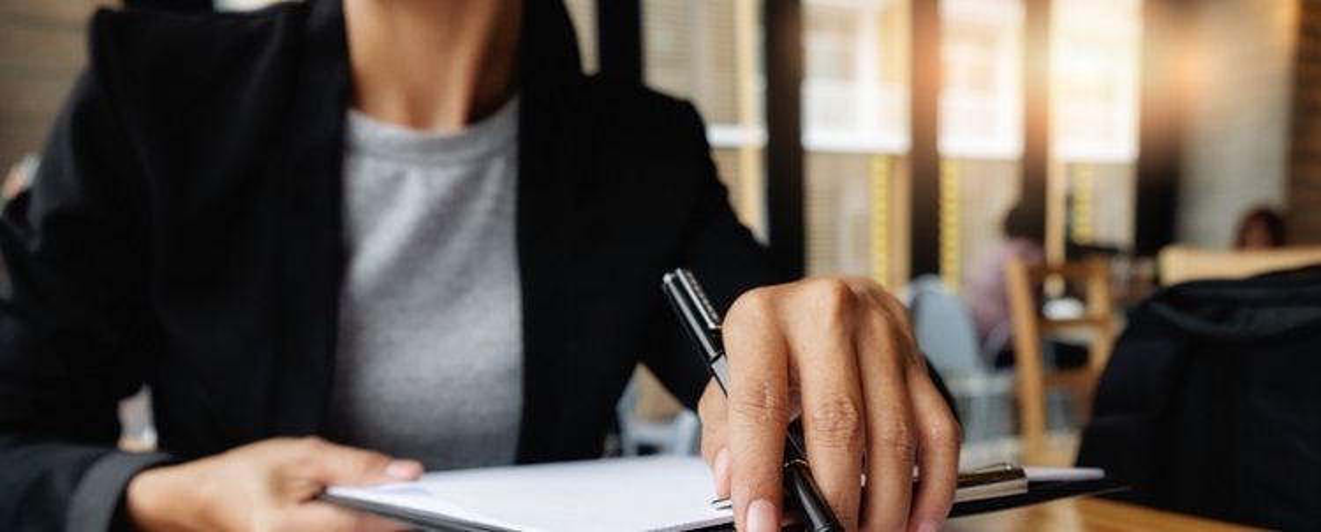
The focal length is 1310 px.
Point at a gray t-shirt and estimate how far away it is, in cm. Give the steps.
Location: (430, 293)
Edges: (430, 134), (430, 465)
Size in pixels = 465 − 134 = 331 px
Actual size ≈ 30.0 cm
Depth = focal length × actual size / size in pixels = 1310 × 30.0 / 331 = 118.7 cm
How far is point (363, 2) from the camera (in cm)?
114.6
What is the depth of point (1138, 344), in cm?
120.4
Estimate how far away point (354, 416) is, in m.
1.17
